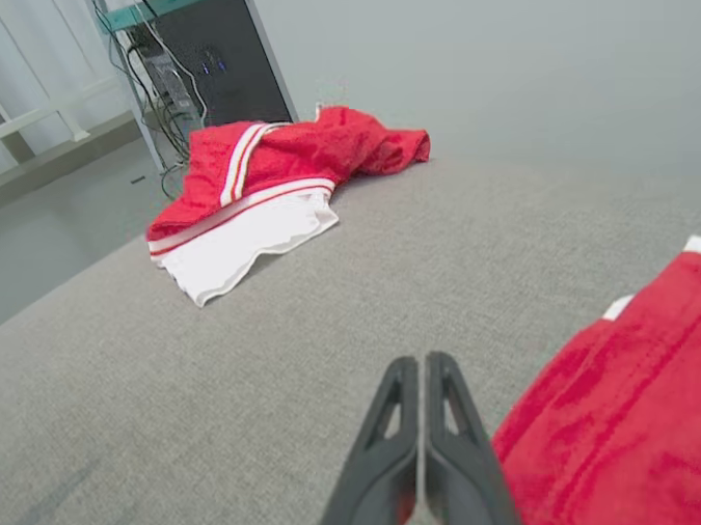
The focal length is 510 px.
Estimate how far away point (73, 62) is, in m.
2.057
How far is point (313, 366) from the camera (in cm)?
24.8
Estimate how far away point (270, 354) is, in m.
0.264
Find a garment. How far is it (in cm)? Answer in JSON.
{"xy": [270, 167], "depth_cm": 41.2}
